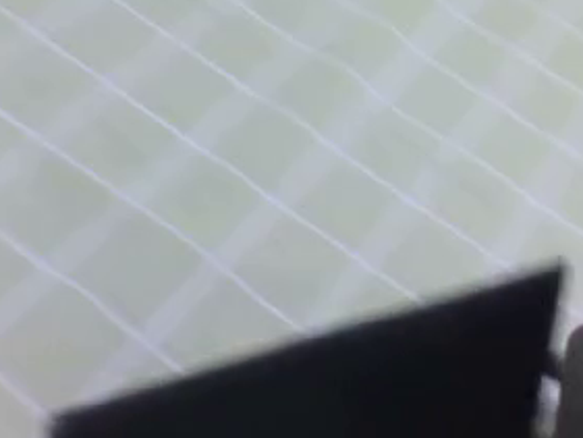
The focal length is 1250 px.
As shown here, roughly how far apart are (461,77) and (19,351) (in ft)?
0.885

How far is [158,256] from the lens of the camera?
44.3 centimetres

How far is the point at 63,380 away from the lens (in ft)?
1.291

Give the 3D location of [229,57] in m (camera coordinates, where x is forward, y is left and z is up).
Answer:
(0.535, 0.027, 0.070)

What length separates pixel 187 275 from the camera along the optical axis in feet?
1.450

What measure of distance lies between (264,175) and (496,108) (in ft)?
0.444

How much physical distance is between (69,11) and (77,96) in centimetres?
5.3

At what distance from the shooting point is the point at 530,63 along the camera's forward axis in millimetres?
607

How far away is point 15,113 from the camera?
468 mm

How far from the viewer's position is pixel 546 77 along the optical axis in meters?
0.604

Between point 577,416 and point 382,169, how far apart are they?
1.369 ft

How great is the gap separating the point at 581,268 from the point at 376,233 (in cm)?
9.0

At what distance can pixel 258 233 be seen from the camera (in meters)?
0.469

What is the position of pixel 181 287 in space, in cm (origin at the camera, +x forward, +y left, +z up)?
(43.7, 3.8, -2.4)

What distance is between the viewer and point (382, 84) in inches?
21.98

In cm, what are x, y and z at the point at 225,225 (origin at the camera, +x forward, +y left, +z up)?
(46.5, 2.5, -0.2)

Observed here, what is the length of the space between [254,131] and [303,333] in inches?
3.96

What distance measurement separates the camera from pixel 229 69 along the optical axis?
0.529 m
